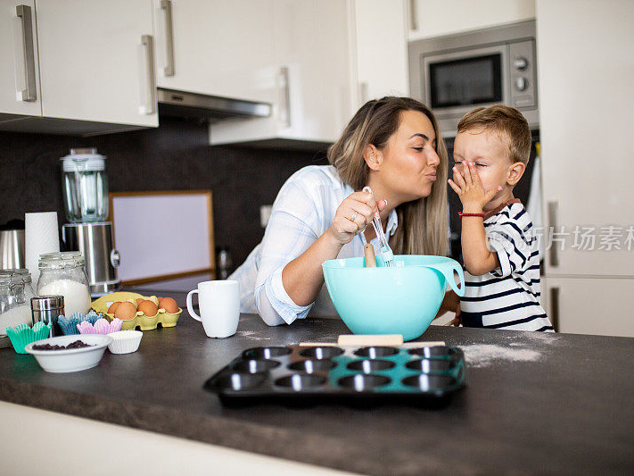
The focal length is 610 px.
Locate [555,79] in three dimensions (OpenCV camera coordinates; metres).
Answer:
(0.93, -0.62, 2.34)

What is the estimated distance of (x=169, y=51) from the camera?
194 cm

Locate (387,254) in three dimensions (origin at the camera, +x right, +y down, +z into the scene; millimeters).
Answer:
(138, 32, 1186)

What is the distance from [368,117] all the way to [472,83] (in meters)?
1.20

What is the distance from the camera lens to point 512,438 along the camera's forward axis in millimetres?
620

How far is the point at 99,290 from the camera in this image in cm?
186

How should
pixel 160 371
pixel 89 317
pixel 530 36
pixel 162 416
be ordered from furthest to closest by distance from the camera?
pixel 530 36 → pixel 89 317 → pixel 160 371 → pixel 162 416

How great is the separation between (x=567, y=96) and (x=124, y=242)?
1776mm

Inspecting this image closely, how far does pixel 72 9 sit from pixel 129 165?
2.26 feet

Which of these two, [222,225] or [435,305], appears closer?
[435,305]

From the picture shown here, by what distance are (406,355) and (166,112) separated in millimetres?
1676

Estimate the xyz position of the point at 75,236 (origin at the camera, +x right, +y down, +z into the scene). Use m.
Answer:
(-0.73, -0.01, 1.84)

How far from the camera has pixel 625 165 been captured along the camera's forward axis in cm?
222

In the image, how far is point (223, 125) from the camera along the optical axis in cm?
256

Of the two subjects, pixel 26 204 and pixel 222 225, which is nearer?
pixel 26 204

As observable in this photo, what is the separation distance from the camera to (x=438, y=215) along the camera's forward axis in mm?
1671

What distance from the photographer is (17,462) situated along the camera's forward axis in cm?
97

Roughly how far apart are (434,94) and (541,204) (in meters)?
0.71

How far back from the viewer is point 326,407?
0.73m

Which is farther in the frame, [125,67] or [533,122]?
[533,122]

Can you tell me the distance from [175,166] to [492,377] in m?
1.89

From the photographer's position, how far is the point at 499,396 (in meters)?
0.74

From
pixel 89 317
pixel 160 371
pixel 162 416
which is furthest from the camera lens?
pixel 89 317
